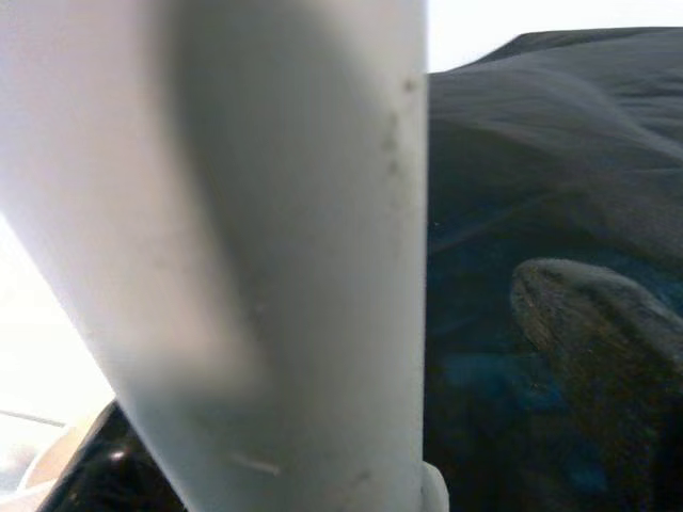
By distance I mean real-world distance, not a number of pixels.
Between point [200, 93] and point [232, 250], what's the distance?
=> About 3.6 cm.
Between point [631, 408] and point [145, 481], what's the distance?
=> About 7.4 cm.
Between point [229, 203] and point [584, 339], what's the distance?
=> About 5.9 cm.
